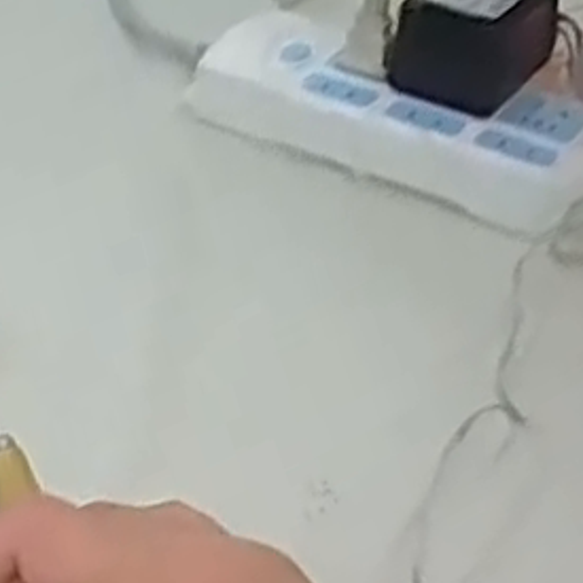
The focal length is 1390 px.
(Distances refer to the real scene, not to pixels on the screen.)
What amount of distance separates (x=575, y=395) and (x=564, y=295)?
0.065 m

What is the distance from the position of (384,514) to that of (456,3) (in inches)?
9.89

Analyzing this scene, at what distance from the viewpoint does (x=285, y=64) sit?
641 mm

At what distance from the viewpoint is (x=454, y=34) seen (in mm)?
604

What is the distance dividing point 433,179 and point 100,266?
14.5 centimetres

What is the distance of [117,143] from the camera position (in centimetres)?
63.5

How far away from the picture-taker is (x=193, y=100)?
0.652 meters

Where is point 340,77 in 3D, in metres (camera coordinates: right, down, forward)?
(0.022, -0.095, 0.635)

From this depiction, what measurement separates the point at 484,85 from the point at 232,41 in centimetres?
11.9

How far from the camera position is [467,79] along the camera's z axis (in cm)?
60.9

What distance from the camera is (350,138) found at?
60.9 cm

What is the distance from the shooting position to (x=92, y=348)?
1.691ft

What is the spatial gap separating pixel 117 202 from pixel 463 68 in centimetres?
15.8

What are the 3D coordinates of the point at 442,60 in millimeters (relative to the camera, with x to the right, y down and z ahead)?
(64, -98, 609)

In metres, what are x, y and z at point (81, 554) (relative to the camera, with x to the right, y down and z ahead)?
(-0.045, 0.056, 0.294)

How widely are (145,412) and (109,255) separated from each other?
0.099 metres

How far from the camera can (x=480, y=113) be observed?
2.010ft

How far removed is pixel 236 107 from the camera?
2.095 feet
